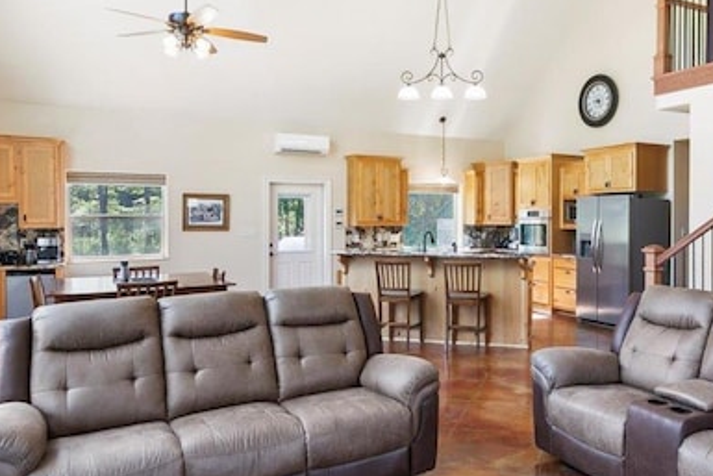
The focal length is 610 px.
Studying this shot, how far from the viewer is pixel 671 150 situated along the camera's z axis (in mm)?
7207

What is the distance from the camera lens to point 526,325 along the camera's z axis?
6.41 m

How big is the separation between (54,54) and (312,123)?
3.27 metres

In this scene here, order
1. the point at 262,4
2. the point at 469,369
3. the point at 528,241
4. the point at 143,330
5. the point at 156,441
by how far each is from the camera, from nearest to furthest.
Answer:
the point at 156,441 < the point at 143,330 < the point at 469,369 < the point at 262,4 < the point at 528,241

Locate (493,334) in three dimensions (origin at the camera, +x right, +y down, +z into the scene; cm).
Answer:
(152, 106, 658)

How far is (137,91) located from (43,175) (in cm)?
147

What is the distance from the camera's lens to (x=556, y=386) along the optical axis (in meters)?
3.42

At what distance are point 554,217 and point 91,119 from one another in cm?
630

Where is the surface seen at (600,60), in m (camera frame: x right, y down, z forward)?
(3.42, -2.49, 8.11)

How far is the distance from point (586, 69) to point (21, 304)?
7692 millimetres

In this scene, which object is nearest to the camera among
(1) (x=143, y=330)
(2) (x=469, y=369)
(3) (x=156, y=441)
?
(3) (x=156, y=441)

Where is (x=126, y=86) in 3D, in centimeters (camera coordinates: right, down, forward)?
(-277, -187, 795)

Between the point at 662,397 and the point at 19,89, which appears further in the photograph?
the point at 19,89

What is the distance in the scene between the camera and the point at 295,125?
910cm

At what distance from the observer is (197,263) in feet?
28.4

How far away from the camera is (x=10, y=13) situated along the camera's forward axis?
273 inches

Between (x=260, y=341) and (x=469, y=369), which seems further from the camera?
(x=469, y=369)

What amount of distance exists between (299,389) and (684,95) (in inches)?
176

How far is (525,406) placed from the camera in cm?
455

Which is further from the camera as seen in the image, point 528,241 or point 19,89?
point 528,241

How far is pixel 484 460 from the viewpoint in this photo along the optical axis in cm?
362

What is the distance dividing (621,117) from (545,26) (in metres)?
1.76
